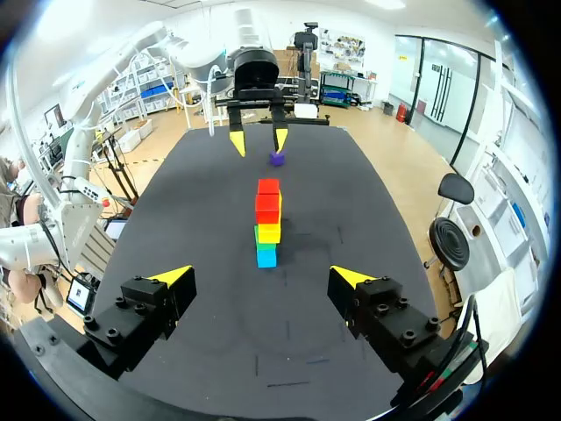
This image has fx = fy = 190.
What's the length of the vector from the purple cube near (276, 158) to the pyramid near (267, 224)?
Taking depth into account, the purple cube near (276, 158) and the pyramid near (267, 224) are 11 inches apart.
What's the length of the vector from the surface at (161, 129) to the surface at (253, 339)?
Taking depth into account, the surface at (161, 129) and the surface at (253, 339) are 137 inches apart.
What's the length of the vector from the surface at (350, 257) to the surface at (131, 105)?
Taking depth into account, the surface at (350, 257) and the surface at (131, 105) are 211 inches apart.
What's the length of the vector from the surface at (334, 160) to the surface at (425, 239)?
Taking depth into account, the surface at (334, 160) and the surface at (425, 239) are 55 inches apart.
